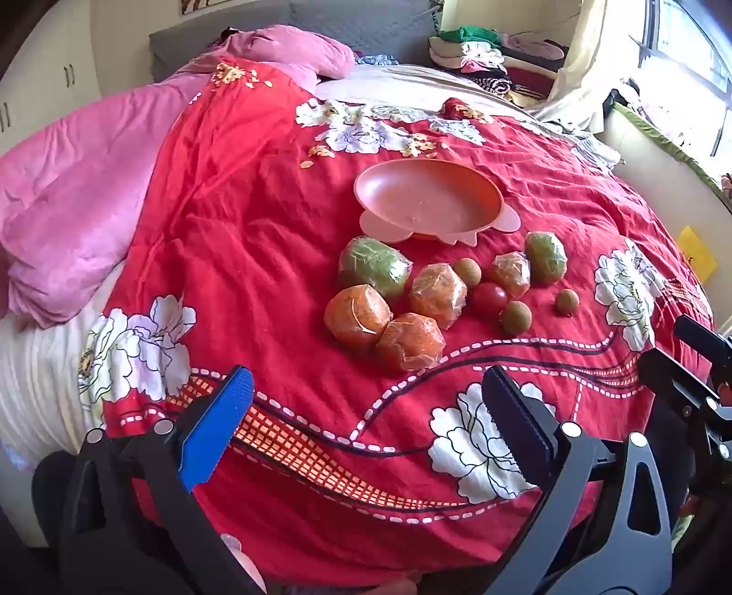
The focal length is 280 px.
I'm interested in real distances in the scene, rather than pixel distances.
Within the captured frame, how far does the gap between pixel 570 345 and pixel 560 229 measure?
0.153 meters

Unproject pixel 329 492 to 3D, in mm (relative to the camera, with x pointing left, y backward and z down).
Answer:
(20, -129, 112)

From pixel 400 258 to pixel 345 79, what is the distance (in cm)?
109.0

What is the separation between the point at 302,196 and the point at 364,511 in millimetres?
278

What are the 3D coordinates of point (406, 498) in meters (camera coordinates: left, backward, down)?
(-0.023, -0.130, 0.119)

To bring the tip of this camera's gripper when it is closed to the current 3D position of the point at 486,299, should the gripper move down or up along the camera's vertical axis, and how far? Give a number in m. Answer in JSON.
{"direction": "up", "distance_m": 0.030}

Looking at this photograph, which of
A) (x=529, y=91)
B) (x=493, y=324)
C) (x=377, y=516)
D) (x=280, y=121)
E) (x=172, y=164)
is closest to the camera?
(x=377, y=516)

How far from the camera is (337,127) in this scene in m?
0.420

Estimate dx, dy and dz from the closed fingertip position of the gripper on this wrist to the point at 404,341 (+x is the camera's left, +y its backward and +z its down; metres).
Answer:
(-0.023, -0.036, -0.005)

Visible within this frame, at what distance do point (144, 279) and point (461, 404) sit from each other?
0.298 m

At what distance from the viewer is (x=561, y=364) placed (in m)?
0.175

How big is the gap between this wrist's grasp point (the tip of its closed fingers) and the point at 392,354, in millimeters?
41

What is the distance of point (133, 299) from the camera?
199mm

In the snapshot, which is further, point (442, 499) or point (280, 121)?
point (280, 121)

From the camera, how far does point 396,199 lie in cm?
28.5

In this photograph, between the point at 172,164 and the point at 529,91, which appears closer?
the point at 172,164

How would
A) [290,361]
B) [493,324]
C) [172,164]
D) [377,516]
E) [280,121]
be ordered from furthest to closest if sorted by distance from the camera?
[280,121]
[172,164]
[493,324]
[290,361]
[377,516]

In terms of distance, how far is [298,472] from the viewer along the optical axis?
13.4cm

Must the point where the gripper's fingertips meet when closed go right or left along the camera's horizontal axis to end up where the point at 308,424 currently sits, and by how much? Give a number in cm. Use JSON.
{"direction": "left", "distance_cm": 3.4}

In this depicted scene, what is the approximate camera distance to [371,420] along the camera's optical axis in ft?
0.510

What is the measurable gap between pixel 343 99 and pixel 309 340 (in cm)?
70.4

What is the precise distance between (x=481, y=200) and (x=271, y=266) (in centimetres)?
22.9

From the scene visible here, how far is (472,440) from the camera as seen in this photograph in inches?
5.87

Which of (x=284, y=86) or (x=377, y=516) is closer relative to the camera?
(x=377, y=516)

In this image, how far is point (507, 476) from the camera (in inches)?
5.32

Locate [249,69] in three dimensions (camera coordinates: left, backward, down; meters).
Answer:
(0.208, -0.353, -0.398)

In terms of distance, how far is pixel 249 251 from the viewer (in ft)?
0.775
